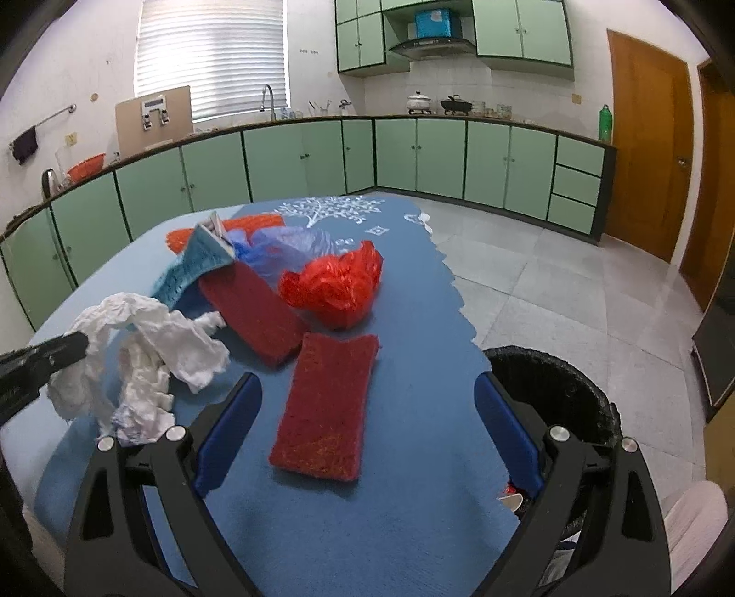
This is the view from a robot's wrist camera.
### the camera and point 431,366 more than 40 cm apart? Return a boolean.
False

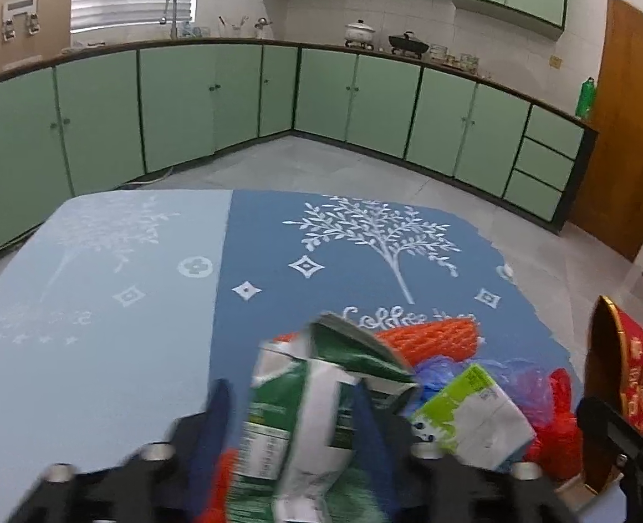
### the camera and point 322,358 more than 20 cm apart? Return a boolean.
False

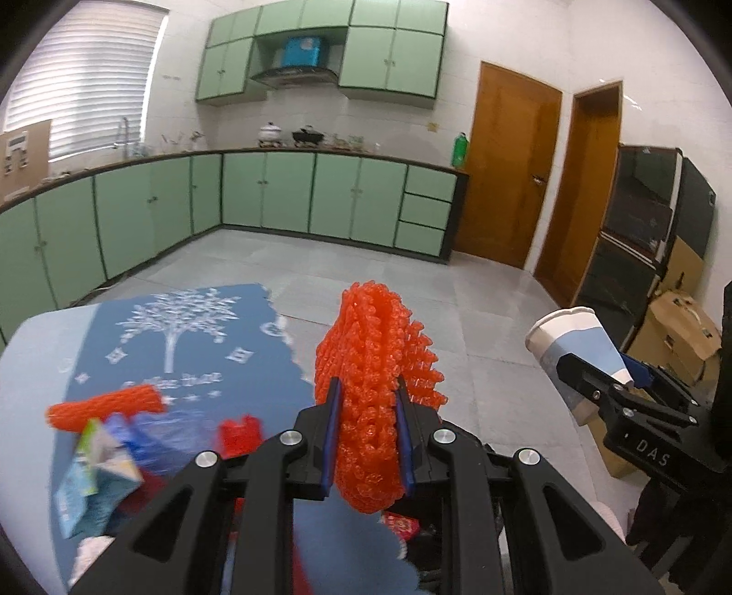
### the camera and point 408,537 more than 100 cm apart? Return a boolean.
False

